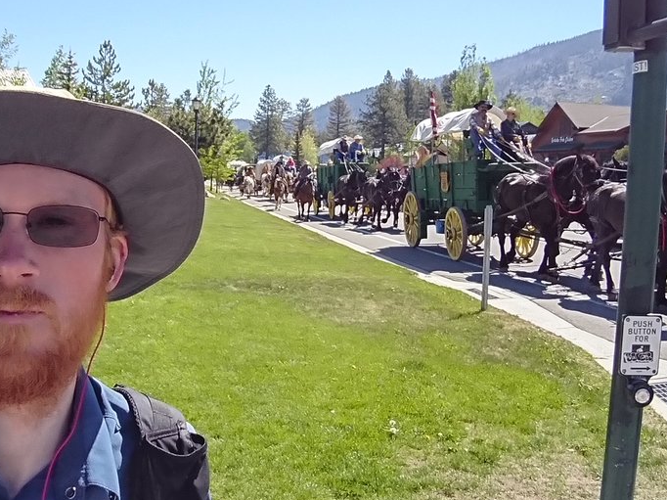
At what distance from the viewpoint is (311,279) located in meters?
12.2

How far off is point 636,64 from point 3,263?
6.76 ft

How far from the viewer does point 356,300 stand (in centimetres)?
1034

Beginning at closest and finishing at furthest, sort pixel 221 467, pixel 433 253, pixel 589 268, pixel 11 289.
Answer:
pixel 11 289 → pixel 221 467 → pixel 589 268 → pixel 433 253

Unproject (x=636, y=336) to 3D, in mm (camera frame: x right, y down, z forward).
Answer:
(1038, 298, 2592)

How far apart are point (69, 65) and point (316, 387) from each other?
49789mm

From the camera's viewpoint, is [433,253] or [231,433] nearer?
[231,433]

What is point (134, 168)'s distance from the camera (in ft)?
5.13

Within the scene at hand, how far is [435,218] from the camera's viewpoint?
1814 centimetres

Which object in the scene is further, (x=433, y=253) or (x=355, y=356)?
(x=433, y=253)

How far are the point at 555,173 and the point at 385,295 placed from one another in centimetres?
390

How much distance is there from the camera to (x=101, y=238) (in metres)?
1.50

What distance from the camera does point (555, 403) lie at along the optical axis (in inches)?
237

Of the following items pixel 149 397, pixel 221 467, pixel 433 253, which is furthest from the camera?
pixel 433 253

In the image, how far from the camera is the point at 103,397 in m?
1.50

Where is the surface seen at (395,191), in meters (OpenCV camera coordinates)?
(1.99, -1.89, 23.92)

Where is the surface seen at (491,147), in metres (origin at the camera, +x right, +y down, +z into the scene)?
(3.23, -2.11, 15.36)

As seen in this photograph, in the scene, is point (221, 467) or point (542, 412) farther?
point (542, 412)

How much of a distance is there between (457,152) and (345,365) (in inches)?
435

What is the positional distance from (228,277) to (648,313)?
983 centimetres

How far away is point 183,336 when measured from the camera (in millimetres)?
7707

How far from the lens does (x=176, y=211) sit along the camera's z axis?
5.69 feet

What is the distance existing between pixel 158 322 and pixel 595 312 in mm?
5984
